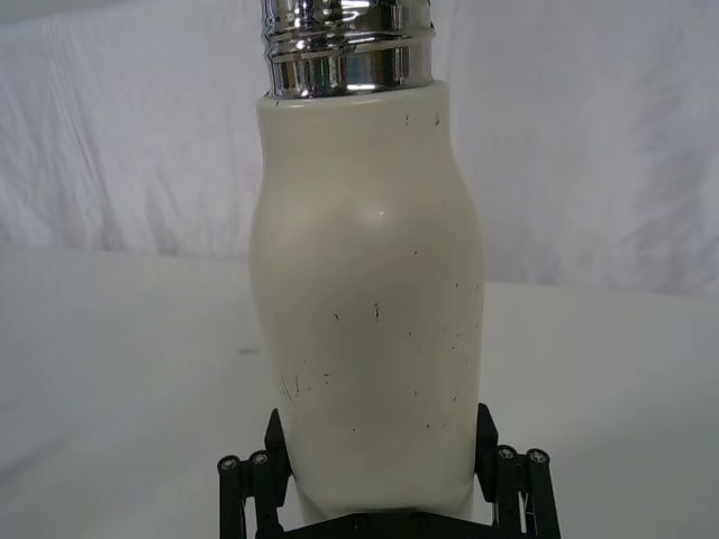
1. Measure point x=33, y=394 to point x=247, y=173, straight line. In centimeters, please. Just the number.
32.6
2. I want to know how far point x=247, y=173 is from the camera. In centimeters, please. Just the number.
55.8
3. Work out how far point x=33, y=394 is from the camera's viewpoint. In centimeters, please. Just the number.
36.1
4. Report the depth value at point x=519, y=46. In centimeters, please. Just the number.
39.9
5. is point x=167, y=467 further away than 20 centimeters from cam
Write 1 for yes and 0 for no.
1
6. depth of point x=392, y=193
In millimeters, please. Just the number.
102
